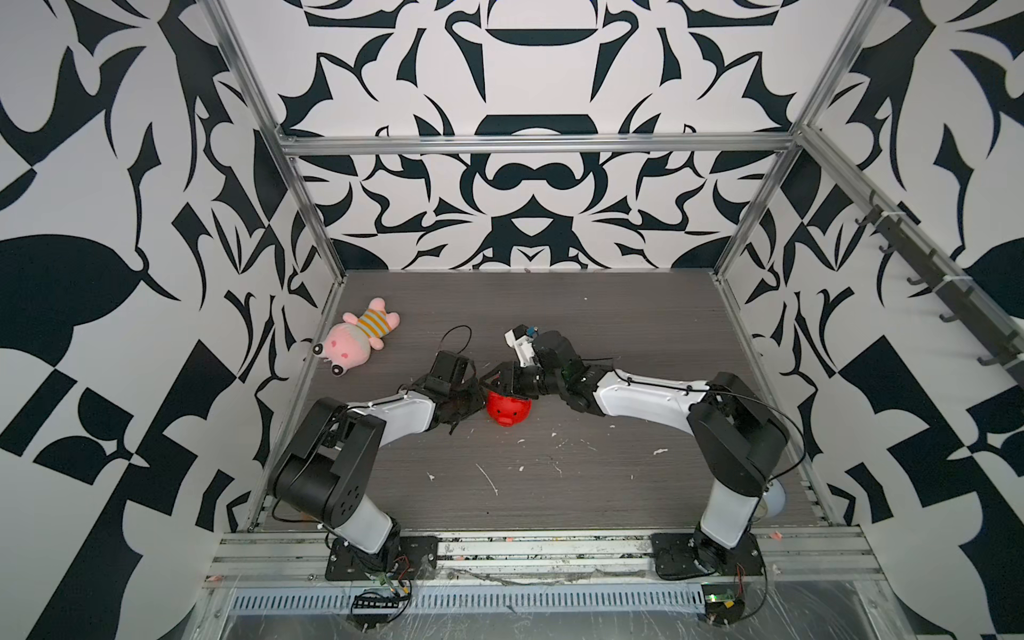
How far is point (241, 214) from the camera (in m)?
0.830
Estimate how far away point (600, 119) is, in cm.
92.1
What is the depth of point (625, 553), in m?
0.765
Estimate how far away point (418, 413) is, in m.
0.635
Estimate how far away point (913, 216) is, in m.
0.681
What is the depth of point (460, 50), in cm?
81.0
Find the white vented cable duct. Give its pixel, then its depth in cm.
(428, 598), 71.6 cm
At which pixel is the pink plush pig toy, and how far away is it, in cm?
(350, 342), 97.7 cm
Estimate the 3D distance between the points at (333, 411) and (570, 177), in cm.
80.1
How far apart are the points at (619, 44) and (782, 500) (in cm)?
93.2
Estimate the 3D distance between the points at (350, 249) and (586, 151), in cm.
72.8
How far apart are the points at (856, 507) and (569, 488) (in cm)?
56.4
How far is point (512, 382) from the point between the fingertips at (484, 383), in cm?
11.0
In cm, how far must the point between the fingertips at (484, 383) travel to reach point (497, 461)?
17.8
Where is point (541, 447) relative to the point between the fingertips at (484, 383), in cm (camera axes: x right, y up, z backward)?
12.4, -14.8, -4.2
